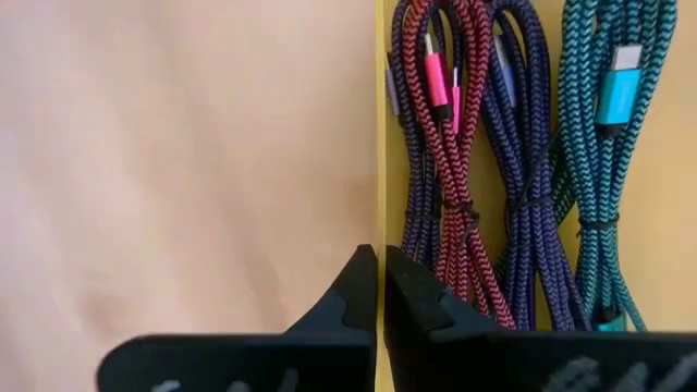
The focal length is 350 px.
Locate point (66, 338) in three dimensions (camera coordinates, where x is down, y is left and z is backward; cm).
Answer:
(7.3, 14.4, -18.1)

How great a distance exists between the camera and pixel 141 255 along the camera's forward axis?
6.71 inches

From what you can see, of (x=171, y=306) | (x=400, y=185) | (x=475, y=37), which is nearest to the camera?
(x=475, y=37)

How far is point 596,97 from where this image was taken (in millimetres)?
124

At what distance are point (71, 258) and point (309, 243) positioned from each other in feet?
0.387

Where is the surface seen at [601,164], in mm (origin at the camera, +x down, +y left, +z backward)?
(-12, -95, -129)

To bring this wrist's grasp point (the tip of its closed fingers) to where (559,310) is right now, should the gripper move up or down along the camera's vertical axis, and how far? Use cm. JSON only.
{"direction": "down", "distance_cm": 2.5}

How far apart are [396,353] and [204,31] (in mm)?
145

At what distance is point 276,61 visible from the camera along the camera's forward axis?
0.151 metres

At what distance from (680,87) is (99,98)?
251 millimetres

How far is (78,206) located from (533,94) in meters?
0.202

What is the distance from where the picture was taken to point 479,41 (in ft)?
0.381

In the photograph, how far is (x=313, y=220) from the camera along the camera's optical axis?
165 mm

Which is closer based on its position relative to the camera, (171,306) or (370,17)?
(370,17)

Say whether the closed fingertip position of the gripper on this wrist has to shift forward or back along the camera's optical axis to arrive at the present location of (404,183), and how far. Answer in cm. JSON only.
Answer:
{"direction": "forward", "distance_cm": 3.6}

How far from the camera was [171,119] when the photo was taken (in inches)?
6.17

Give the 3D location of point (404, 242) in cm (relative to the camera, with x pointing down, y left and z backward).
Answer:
(1.7, -2.3, -13.6)

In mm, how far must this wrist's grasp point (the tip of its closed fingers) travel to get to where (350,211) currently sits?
57

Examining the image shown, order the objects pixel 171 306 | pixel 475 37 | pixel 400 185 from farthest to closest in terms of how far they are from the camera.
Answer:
pixel 171 306, pixel 400 185, pixel 475 37

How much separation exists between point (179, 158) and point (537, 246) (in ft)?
0.508

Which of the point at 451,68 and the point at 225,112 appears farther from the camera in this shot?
the point at 225,112

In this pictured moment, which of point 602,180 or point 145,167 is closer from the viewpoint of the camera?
point 602,180

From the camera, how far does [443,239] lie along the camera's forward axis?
12.9 centimetres

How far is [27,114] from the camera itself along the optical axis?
0.158 meters

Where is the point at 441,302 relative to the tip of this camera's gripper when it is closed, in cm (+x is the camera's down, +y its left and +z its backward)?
(0.2, -0.8, 4.0)

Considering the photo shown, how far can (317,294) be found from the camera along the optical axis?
173mm

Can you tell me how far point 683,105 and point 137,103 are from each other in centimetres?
23.7
